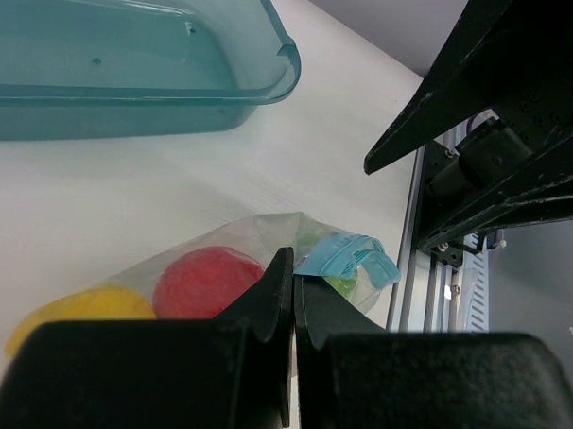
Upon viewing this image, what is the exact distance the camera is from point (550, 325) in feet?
1.554

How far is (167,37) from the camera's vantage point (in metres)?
0.435

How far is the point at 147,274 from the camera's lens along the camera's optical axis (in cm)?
29.6

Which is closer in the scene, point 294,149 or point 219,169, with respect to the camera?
point 219,169

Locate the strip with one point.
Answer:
[348,257]

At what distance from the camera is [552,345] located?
457mm

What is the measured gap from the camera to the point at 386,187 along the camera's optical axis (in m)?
0.470

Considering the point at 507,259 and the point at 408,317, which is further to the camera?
the point at 507,259

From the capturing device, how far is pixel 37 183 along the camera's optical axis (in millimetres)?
297

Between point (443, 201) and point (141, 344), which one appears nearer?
point (141, 344)

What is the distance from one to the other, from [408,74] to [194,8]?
14.77 inches

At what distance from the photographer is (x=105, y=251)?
0.294 meters

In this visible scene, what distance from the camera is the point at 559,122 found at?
165 millimetres

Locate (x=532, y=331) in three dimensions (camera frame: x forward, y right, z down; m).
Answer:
(0.455, 0.309, 0.146)

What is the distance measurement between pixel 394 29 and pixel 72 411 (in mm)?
727

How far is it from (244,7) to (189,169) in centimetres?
21.9

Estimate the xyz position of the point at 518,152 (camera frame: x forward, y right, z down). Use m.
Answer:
(0.370, 0.237, -0.063)

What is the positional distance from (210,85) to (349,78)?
8.98 inches
